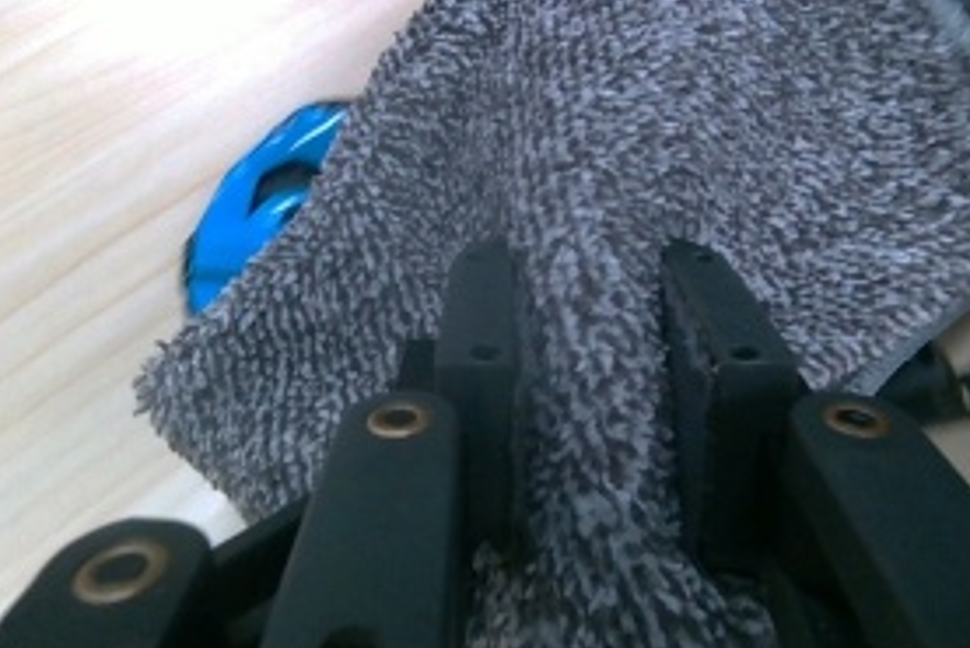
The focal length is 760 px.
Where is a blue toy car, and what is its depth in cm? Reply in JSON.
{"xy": [257, 190], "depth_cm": 16.0}
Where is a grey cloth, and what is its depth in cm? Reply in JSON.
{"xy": [681, 110], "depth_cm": 11.1}
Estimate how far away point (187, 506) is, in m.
0.148
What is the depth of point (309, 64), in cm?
20.0
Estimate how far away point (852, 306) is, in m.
0.098
